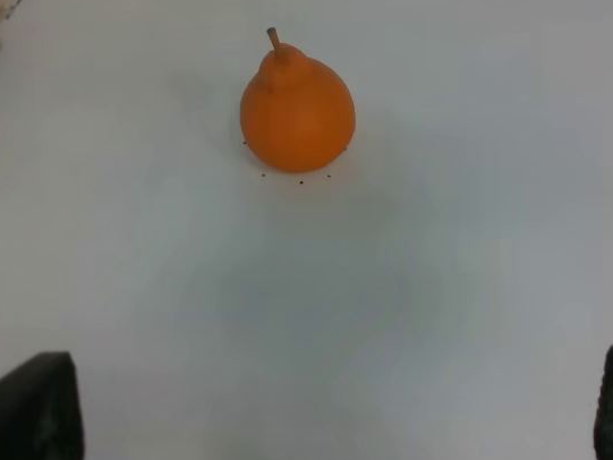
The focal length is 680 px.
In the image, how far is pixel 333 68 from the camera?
22.33 inches

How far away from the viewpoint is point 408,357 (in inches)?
15.69

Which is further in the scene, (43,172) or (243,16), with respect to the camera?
(243,16)

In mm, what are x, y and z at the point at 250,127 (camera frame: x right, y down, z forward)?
(-38, -71, 471)

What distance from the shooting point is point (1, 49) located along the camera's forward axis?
0.602m

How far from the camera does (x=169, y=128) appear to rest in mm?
531

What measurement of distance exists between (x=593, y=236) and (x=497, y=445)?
0.162m

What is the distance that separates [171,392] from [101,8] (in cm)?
39.9

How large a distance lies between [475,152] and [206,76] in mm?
229

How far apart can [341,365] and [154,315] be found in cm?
12.1

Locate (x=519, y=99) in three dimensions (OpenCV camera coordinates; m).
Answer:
(0.166, -0.102, 0.533)

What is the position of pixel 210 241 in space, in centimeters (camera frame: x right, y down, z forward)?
(-6.5, 0.8, 46.0)

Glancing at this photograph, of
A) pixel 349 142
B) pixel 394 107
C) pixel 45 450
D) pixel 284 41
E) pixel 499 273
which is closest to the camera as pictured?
pixel 45 450

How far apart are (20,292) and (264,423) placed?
18.4 centimetres

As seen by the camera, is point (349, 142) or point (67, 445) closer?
point (67, 445)

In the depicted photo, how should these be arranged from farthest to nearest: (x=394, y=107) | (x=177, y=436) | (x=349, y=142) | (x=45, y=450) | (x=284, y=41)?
(x=284, y=41) → (x=394, y=107) → (x=349, y=142) → (x=177, y=436) → (x=45, y=450)

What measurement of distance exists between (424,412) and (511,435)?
0.153ft

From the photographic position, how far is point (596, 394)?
15.00 inches

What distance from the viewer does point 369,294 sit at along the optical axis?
0.427 meters

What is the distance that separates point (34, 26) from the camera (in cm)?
62.1

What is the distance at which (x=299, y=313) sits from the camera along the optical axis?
421mm

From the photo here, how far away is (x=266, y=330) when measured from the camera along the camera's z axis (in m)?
0.414
